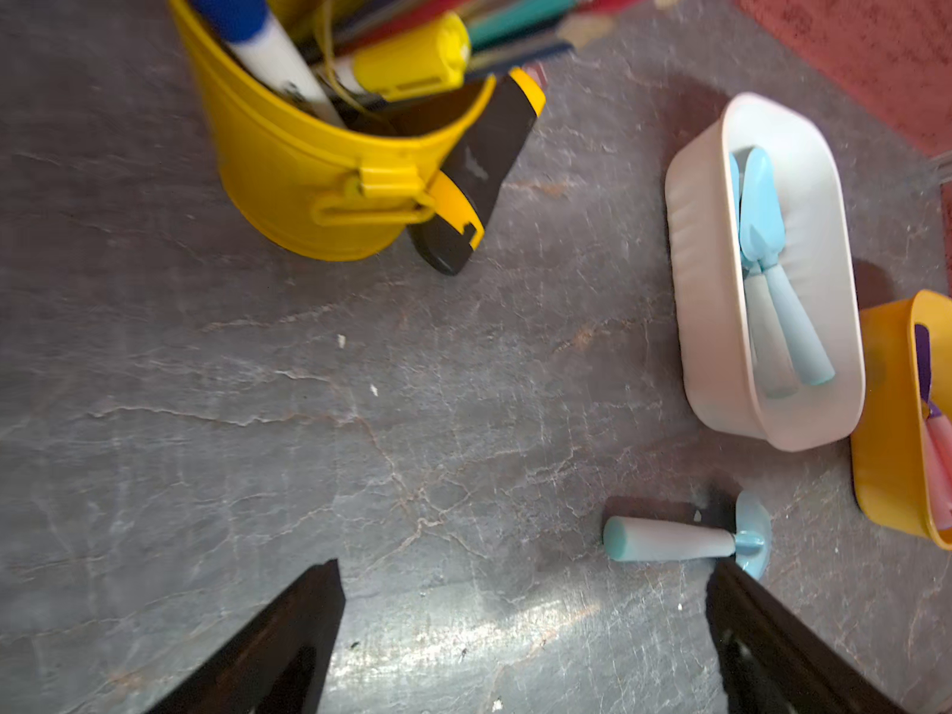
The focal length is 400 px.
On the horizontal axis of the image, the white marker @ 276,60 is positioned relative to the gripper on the left.
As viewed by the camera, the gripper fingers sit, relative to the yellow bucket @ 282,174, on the right.
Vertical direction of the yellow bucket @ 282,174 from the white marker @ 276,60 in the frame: down
